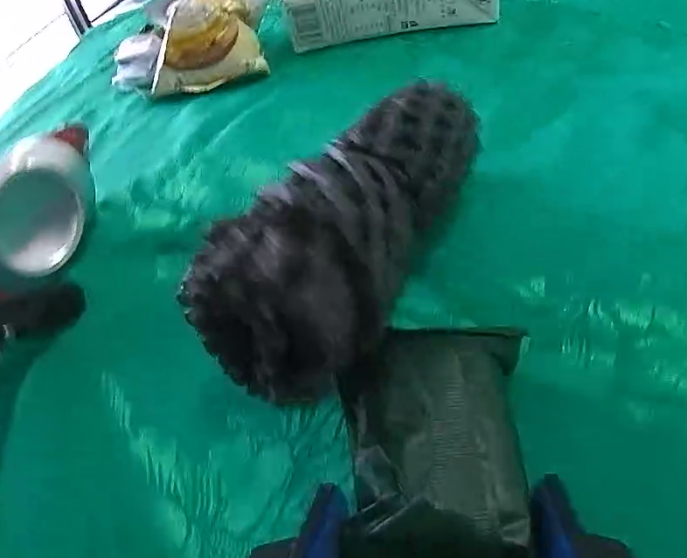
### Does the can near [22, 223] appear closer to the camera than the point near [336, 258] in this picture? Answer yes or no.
No

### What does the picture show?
A gripper holds a dark green packet over a shiny green covering, beside a dark, bumpy, roll-shaped object, with a yellowish packet, a printed carton and a white round container near the edges.

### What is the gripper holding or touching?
It is holding a dark green packet.

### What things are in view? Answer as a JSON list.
["dark bumpy roll-shaped object", "dark green packet", "yellowish packet", "white printed carton", "white round container", "dark object at the left edge", "green covering", "gripper fingers"]

